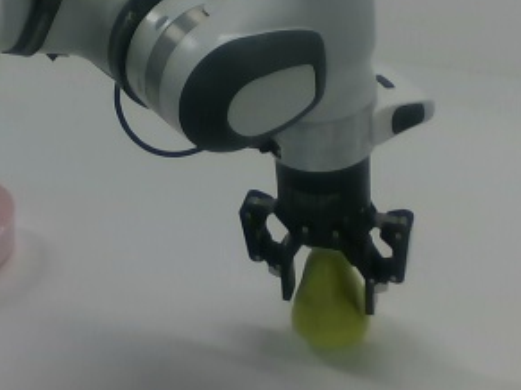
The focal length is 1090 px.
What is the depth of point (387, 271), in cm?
88.9
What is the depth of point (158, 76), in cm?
72.7
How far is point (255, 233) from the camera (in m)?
0.910
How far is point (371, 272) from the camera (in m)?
0.889
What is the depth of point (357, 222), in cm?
86.6
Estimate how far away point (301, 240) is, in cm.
88.9
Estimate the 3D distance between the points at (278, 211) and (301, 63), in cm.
20.7
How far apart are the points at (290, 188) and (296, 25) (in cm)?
16.6
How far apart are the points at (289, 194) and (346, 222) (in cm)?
6.0
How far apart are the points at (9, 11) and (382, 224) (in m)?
0.351
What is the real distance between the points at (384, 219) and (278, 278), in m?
0.121
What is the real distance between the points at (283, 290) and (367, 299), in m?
0.073
